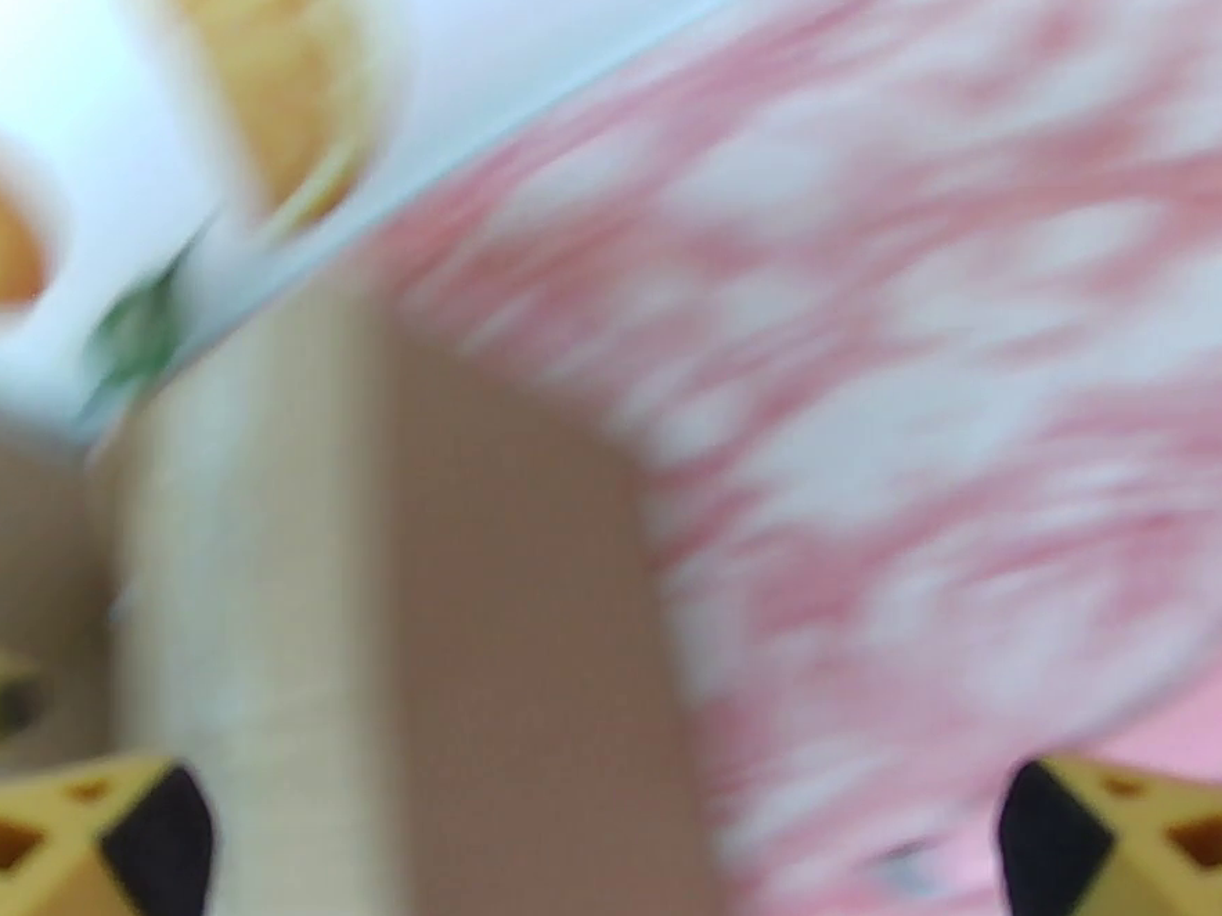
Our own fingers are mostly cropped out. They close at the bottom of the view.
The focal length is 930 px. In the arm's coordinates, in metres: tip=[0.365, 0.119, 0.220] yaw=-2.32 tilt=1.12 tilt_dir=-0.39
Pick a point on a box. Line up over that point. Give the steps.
Box: pixel (349, 573)
Going straight down, the gripper lands at: (1017, 816)
Error right in the picture ≈ -0.116 m
Error up in the picture ≈ 0.066 m
Picture right, in the arm's axes = (cos(yaw), sin(yaw)) = (cos(-2.32), sin(-2.32)) = (-0.681, -0.732)
Picture up, in the arm's axes = (-sin(yaw), cos(yaw)) = (0.732, -0.681)
Move = error right × picture right + error up × picture up = -0.116 × (-0.681, -0.732) + 0.066 × (0.732, -0.681) = (0.127, 0.040) m
Target = tip + move = (0.365, 0.119) + (0.127, 0.040) = (0.492, 0.159) m
Length of the move = √(0.127² + 0.040²) = 0.133 m
Lined up already (within 0.02 m)? 0.133 ≥ 0.02, so no
